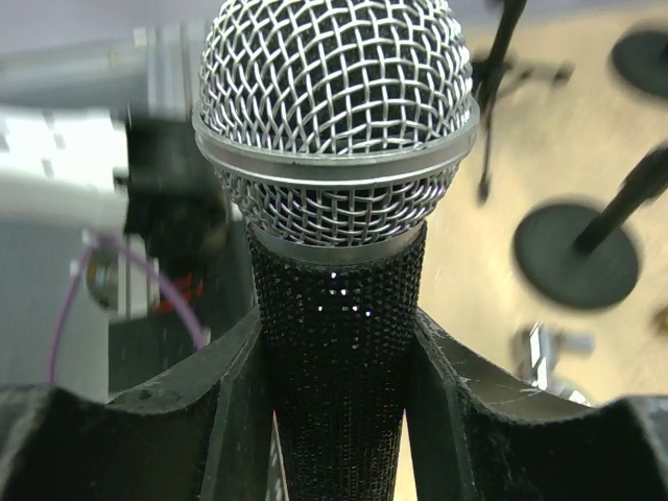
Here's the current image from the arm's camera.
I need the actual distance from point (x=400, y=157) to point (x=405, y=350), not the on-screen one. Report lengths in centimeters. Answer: About 5.4 centimeters
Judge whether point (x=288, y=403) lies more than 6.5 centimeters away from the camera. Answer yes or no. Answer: Yes
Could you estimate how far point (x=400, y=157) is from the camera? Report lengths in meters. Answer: About 0.067 meters
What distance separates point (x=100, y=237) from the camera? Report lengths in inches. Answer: About 16.2 inches
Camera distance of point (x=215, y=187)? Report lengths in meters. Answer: About 0.308 meters
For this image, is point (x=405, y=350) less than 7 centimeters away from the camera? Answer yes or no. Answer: No
